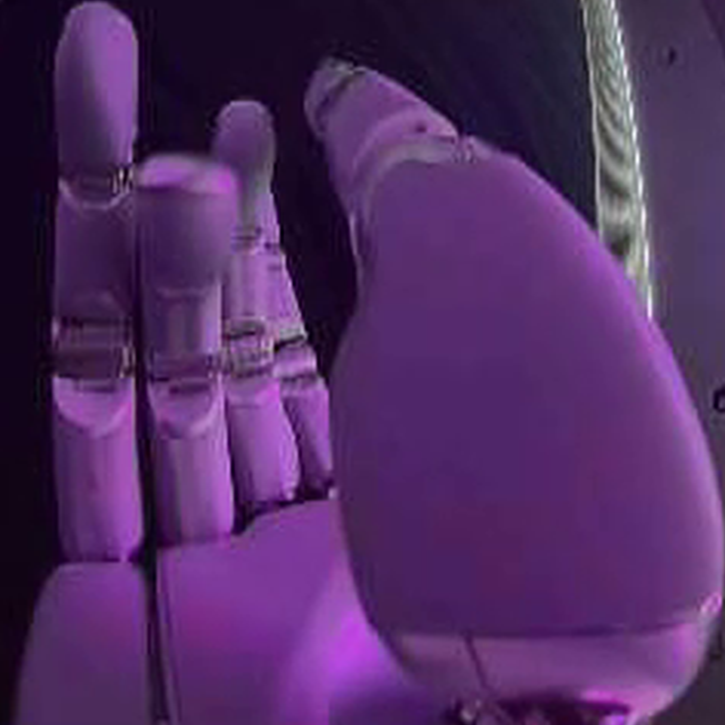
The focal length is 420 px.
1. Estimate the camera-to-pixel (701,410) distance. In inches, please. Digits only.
40.4
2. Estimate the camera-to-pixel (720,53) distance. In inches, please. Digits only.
42.9
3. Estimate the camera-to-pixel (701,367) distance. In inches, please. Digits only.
41.3
